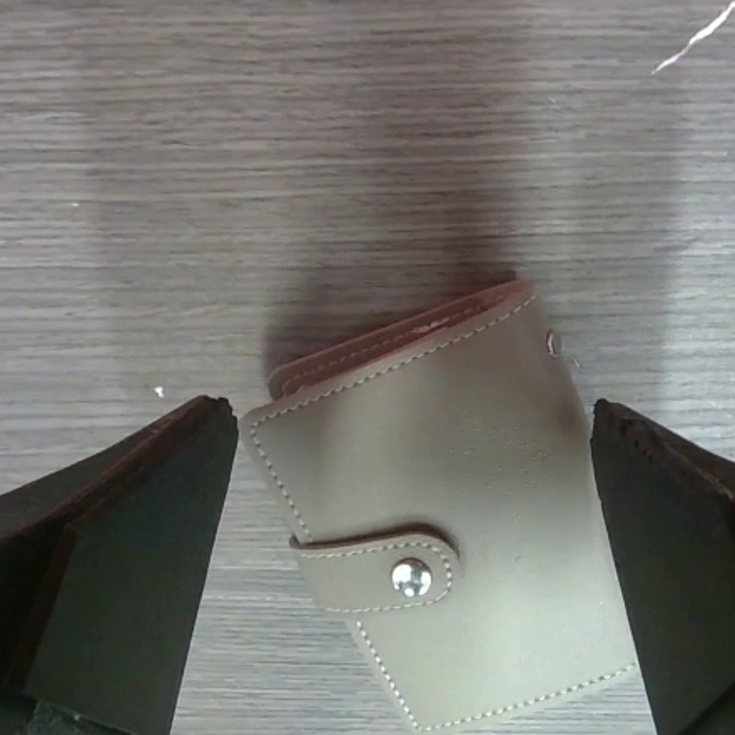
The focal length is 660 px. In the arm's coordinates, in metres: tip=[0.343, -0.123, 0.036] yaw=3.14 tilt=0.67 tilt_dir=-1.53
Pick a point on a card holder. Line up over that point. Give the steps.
Card holder: at (421, 458)
Going straight down, the gripper lands at: (411, 414)
Offset right in the image: about 0.002 m
Offset up in the image: about -0.011 m
Image right, in the arm's axes = (cos(yaw), sin(yaw)) = (cos(3.14), sin(3.14)) = (-1.000, 0.002)
Image up, in the arm's axes = (-sin(yaw), cos(yaw)) = (-0.002, -1.000)
Move = offset right * image right + offset up * image up = 0.002 * (-1.000, 0.002) + (-0.011) * (-0.002, -1.000) = (-0.002, 0.011) m
New position = tip + move = (0.343, -0.123) + (-0.002, 0.011) = (0.341, -0.112) m
Length of the move = sqrt((-0.002)^2 + 0.011^2) = 0.011 m
Lined up already (within 0.02 m)? 0.011 < 0.02, so yes
